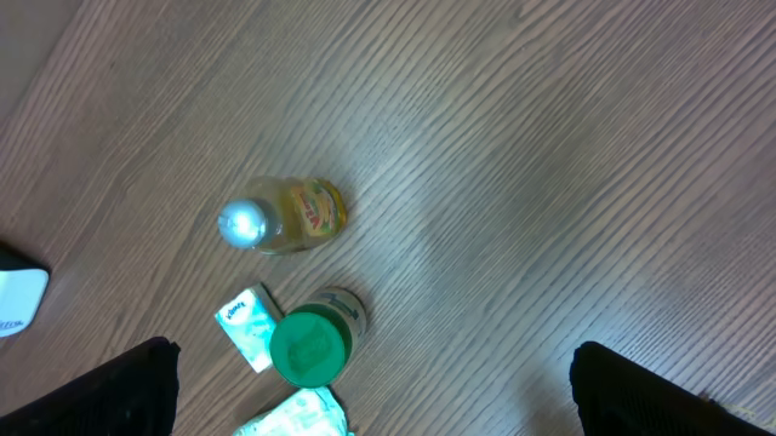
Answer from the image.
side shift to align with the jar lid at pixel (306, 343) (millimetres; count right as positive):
-66
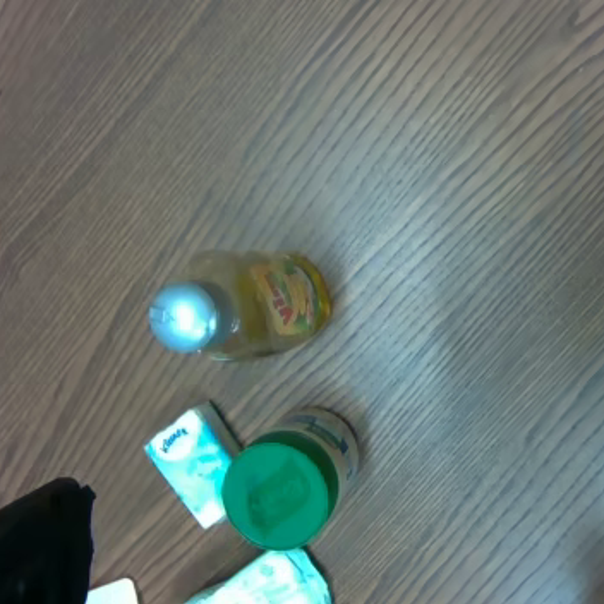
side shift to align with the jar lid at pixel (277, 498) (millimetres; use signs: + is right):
-64
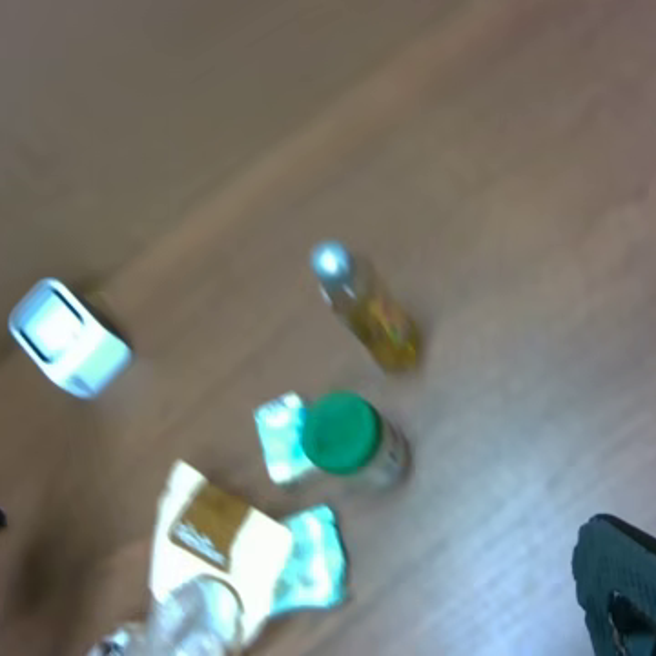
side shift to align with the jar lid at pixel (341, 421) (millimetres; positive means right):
36
